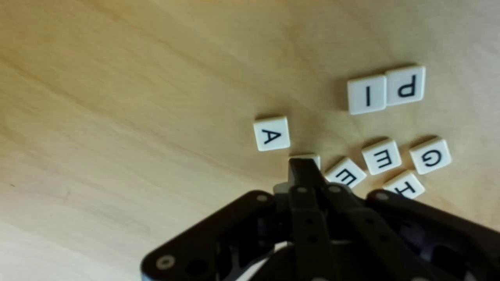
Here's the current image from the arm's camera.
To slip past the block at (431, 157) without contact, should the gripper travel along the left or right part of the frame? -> left
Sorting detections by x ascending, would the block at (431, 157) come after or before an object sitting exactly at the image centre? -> after
